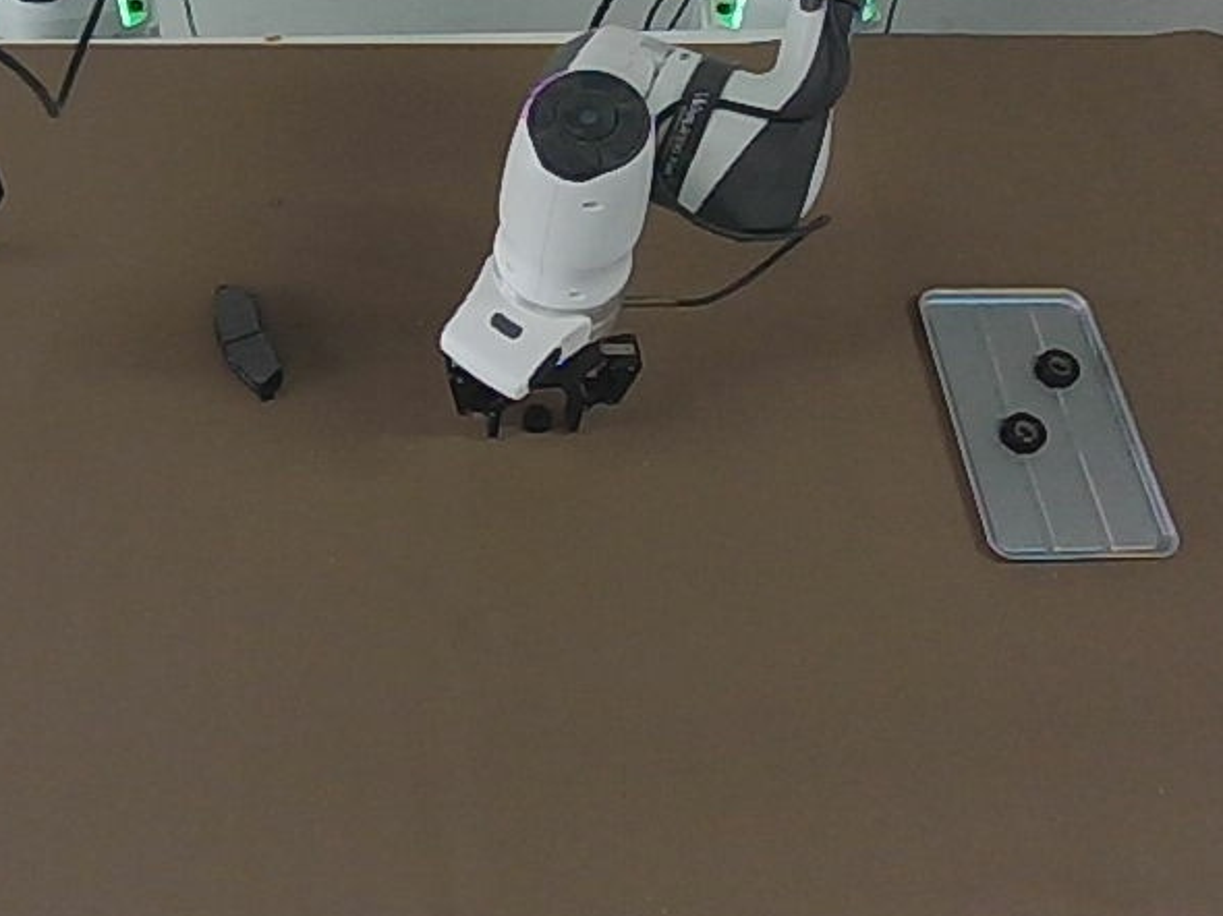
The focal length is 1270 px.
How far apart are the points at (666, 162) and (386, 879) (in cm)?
48.1
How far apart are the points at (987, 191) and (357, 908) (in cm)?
79.6
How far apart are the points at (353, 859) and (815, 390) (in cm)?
50.0
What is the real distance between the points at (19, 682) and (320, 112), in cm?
56.8
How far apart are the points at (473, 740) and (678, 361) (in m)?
0.350
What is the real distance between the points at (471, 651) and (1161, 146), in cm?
80.7
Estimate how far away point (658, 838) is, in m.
0.821
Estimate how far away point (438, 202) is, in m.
1.133
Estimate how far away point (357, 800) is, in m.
0.829
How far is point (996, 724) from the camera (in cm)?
86.4
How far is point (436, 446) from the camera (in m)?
0.986
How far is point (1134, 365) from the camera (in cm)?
103.6
